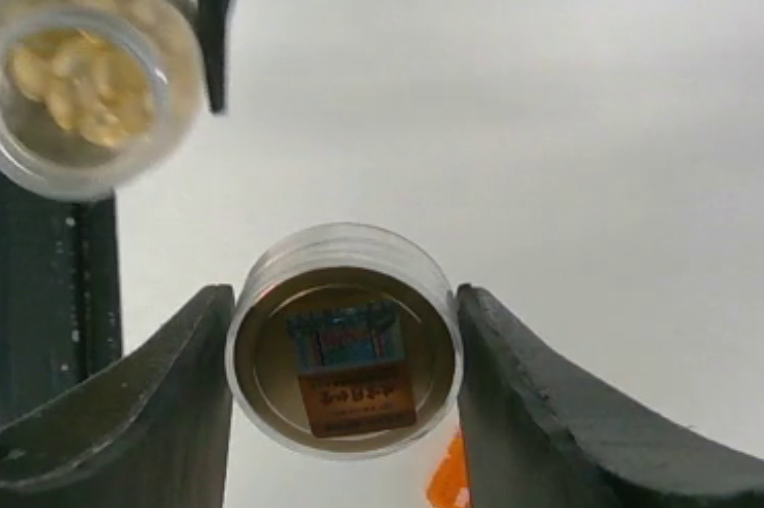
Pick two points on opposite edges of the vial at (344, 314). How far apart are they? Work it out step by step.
Actual span ≈ 4.0 cm
Edges: (344, 225), (344, 457)
Span in pixels = 457 - 225 = 232 px
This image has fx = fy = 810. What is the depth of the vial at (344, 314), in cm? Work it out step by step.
Distance from the camera = focal length × actual span / span in pixels = 810 × 4.0 / 232 = 14.0 cm
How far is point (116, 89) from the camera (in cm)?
16.1
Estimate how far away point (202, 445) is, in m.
0.109
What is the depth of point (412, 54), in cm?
57.9
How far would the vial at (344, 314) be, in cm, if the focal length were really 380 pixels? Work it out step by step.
Distance from the camera = focal length × actual span / span in pixels = 380 × 4.0 / 232 = 6.6 cm
